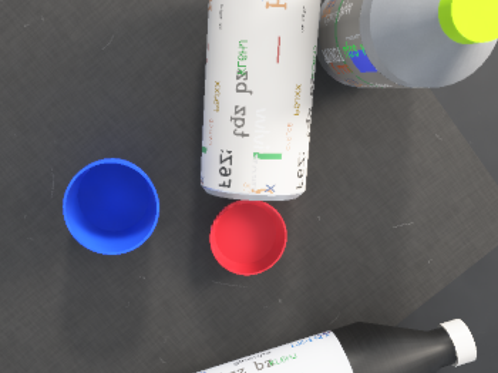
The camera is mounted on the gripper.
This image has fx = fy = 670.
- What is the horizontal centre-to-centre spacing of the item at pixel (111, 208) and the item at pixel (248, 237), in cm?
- around 9cm
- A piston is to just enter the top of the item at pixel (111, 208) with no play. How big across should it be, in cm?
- around 6cm
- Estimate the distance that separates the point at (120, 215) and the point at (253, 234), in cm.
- around 9cm
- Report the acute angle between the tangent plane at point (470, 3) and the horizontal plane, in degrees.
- around 0°
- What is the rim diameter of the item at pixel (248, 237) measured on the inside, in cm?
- around 5cm
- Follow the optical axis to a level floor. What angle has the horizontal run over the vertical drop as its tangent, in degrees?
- around 13°
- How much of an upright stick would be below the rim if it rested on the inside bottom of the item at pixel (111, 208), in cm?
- around 4cm
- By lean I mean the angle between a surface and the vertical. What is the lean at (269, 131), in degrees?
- around 87°
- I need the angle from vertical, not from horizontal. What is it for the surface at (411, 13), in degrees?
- around 35°
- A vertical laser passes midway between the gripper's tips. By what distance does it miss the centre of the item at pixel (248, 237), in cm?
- around 9cm
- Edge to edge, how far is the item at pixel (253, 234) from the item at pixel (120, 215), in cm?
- around 4cm
